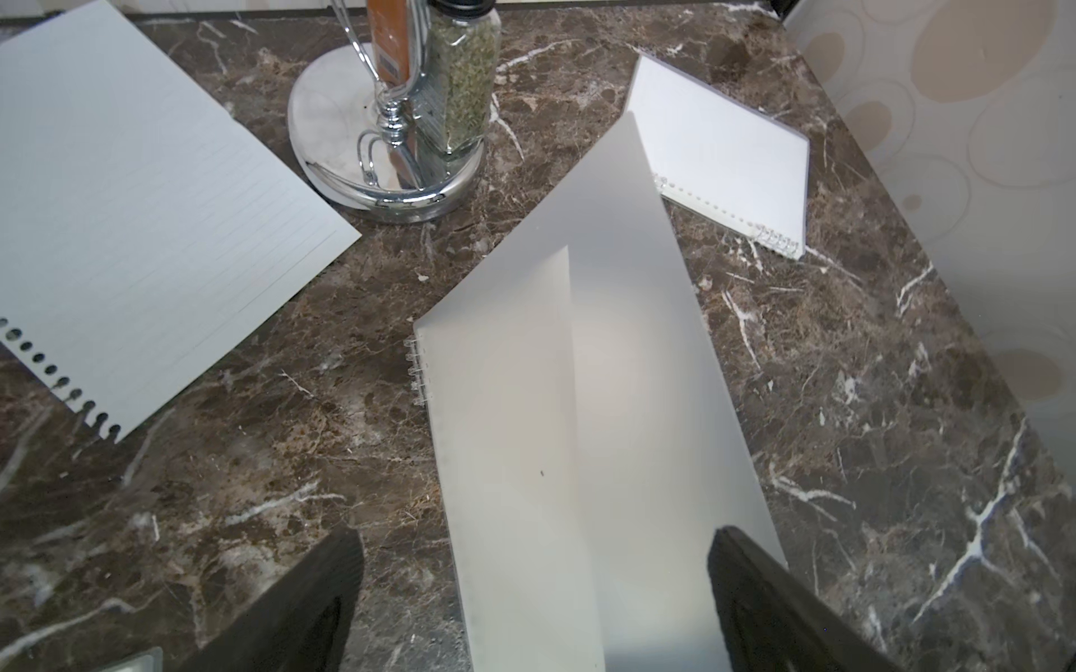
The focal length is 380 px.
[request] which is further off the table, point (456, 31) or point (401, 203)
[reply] point (456, 31)
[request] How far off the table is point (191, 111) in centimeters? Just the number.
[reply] 0.0
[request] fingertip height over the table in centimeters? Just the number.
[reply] 15.9
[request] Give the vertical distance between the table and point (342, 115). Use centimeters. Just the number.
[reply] 1.8
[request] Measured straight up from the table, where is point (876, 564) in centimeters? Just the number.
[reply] 0.0
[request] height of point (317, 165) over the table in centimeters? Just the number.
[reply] 1.8
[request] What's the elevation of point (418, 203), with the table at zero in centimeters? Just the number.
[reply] 1.5
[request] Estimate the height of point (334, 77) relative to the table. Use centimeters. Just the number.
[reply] 1.9
